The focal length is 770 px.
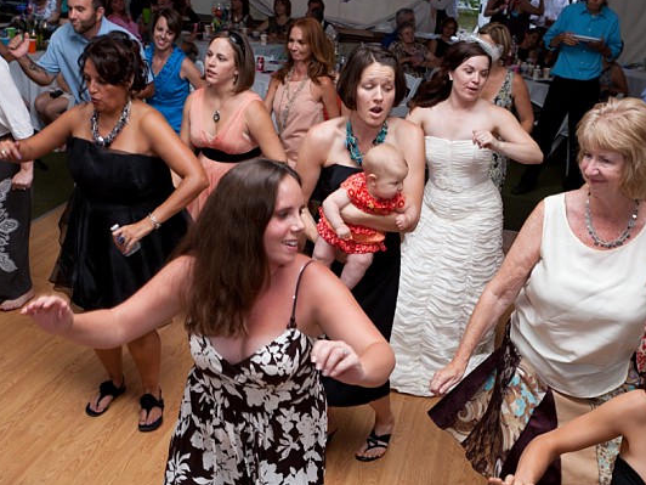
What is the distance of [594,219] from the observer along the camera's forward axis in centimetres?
232

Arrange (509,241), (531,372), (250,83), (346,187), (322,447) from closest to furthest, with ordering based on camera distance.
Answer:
(322,447), (531,372), (346,187), (250,83), (509,241)

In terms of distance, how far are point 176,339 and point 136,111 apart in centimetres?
154

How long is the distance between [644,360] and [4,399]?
270 cm

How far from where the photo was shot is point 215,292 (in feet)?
5.93

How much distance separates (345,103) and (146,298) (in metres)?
1.59

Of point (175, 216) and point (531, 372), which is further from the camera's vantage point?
point (175, 216)

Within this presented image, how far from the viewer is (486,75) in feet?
11.4

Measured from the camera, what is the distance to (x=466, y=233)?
3754 millimetres

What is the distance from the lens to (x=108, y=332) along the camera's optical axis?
198 cm

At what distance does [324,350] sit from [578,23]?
6035mm

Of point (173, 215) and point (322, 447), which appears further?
point (173, 215)

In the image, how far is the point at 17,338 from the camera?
4.08 meters

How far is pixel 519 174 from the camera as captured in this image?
8018 millimetres

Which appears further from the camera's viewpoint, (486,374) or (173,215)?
(173,215)

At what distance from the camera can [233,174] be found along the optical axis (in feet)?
5.86

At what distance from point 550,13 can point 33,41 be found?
22.9ft

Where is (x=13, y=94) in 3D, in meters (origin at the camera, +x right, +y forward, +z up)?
(-1.51, 3.80, 0.73)

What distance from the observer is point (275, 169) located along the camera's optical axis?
5.88 ft

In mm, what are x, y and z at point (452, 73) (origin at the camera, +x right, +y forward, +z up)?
(595, 3558, 776)

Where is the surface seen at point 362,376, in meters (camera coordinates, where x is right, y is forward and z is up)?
(0.09, 1.71, -0.29)

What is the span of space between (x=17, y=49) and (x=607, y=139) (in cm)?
453

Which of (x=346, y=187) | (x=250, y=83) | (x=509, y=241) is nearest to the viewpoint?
(x=346, y=187)
